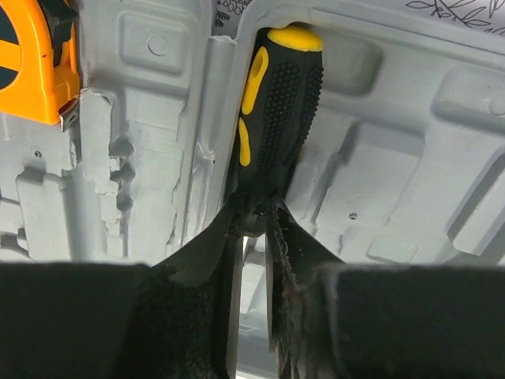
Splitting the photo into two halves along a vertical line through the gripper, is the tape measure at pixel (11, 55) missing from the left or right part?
right
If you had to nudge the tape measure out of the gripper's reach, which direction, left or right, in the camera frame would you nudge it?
left
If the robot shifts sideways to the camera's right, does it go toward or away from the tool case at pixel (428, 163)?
toward
